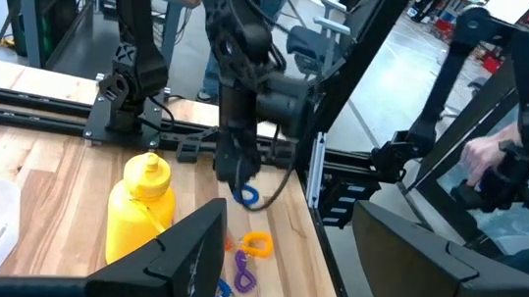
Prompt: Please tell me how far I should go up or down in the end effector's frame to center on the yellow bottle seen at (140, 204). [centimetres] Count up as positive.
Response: -10.0

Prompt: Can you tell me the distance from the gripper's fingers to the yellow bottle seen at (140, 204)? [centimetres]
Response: 26.8

